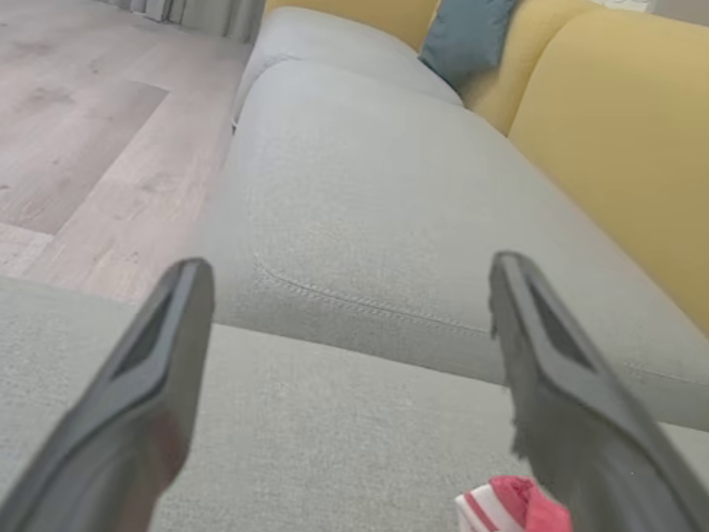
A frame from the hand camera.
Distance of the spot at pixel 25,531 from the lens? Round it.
6 cm
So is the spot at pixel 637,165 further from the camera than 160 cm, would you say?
no
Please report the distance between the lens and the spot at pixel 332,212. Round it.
74 cm
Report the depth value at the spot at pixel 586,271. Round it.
80 cm
